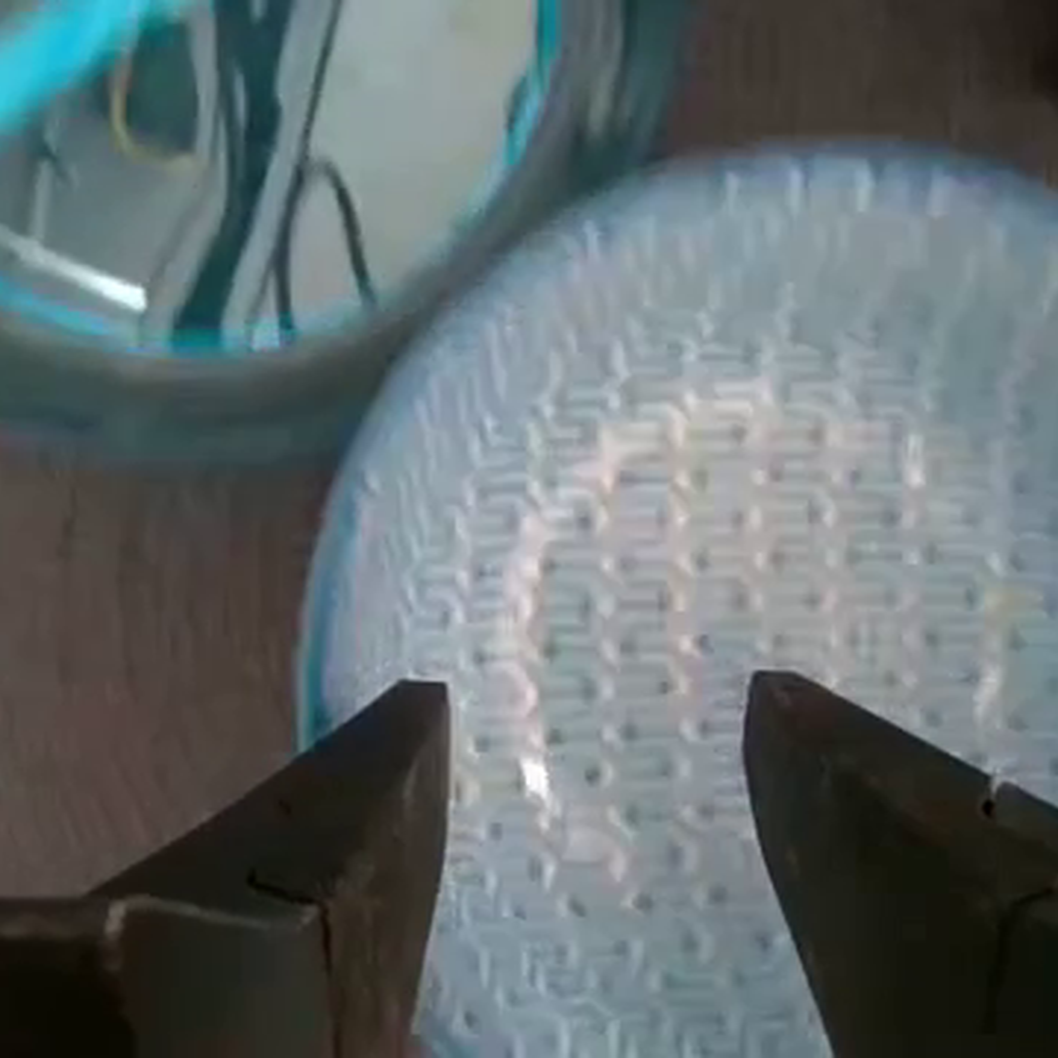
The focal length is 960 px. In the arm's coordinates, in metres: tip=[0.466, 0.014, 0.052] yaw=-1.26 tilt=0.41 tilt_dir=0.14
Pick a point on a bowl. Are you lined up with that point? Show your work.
Bowl: pixel (124, 216)
Where the gripper would land: (559, 661)
Offset right in the image ≈ -0.071 m
Offset up in the image ≈ 0.071 m
Image right, in the arm's axes = (cos(yaw), sin(yaw)) = (cos(-1.26), sin(-1.26)) = (0.306, -0.952)
Image up, in the arm's axes = (-sin(yaw), cos(yaw)) = (0.952, 0.306)
Move = offset right × image right + offset up × image up = -0.071 × (0.306, -0.952) + 0.071 × (0.952, 0.306) = (0.046, 0.089) m
Goal = tip + move = (0.466, 0.014) + (0.046, 0.089) = (0.512, 0.103) m
Distance to move = √(0.046² + 0.089²) = 0.100 m
Lined up (within 0.02 m)? 0.100 ≥ 0.02, so no
